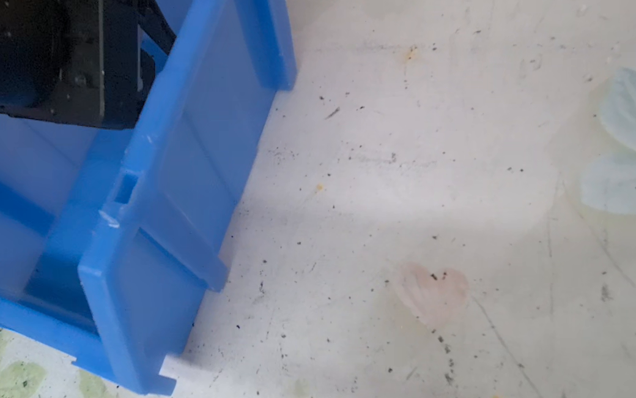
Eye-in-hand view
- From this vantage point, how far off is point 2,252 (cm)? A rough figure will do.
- About 23 cm.
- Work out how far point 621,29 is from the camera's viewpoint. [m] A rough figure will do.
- About 0.28 m.
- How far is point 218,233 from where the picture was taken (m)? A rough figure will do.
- About 0.24 m.
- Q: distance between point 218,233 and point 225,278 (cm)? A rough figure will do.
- About 3 cm.
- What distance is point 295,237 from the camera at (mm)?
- About 249 mm.
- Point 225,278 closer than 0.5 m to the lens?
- Yes.
